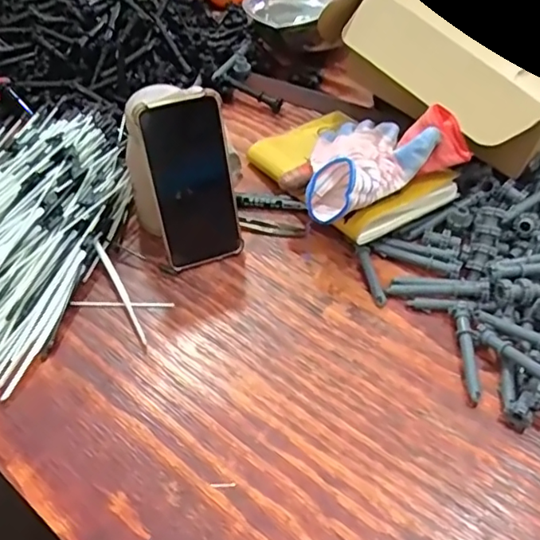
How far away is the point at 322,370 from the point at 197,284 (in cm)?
15.4

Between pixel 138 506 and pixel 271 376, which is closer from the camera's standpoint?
pixel 138 506

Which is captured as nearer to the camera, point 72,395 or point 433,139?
point 72,395

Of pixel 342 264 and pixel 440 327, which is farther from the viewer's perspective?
pixel 342 264

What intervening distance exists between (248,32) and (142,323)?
1.824 feet

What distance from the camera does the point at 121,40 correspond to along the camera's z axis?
29.84 inches

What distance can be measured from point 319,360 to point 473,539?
7.09 inches

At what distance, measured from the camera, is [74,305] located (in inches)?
21.18

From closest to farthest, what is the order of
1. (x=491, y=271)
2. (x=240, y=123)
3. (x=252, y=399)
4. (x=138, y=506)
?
(x=138, y=506)
(x=252, y=399)
(x=491, y=271)
(x=240, y=123)

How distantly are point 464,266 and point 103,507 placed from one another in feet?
1.272

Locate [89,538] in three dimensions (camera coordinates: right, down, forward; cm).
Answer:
(-12.8, 19.1, 40.4)

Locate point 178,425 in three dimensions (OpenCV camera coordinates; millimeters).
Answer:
(-75, 128, 465)

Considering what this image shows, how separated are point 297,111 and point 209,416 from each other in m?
0.454

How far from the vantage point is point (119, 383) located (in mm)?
486

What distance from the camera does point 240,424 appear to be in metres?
0.462

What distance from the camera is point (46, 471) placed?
435 mm

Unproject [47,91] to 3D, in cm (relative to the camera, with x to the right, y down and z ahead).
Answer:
(-28.9, -23.2, 73.7)

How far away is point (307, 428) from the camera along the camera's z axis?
0.458 meters

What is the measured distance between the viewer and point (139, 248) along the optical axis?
0.591 meters

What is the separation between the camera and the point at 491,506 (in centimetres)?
42.3

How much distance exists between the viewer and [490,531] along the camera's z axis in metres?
0.413

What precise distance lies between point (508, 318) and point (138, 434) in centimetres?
33.8

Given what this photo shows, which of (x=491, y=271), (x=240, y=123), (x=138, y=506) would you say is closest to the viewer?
(x=138, y=506)
